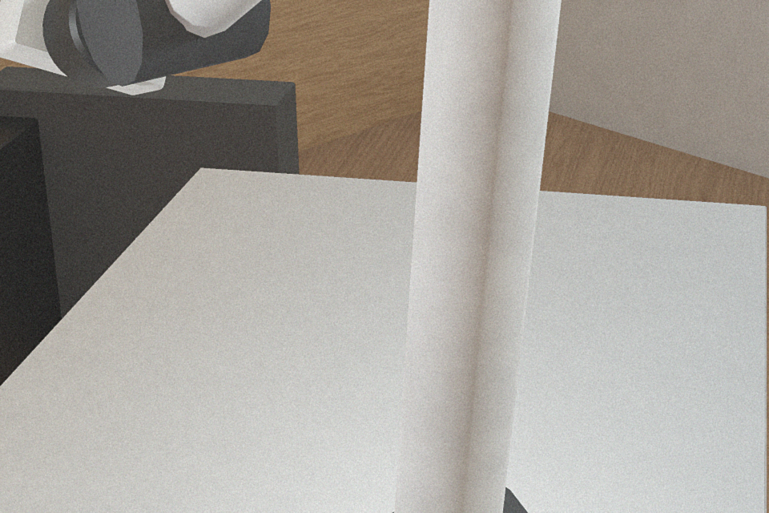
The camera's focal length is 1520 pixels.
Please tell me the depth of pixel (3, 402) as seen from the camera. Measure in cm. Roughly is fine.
132
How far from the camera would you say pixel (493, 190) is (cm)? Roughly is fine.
63
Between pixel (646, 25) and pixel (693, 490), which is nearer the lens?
pixel (693, 490)
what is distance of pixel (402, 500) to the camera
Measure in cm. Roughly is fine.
73
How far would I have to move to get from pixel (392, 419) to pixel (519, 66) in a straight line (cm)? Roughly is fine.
71
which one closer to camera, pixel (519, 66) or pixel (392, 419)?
pixel (519, 66)
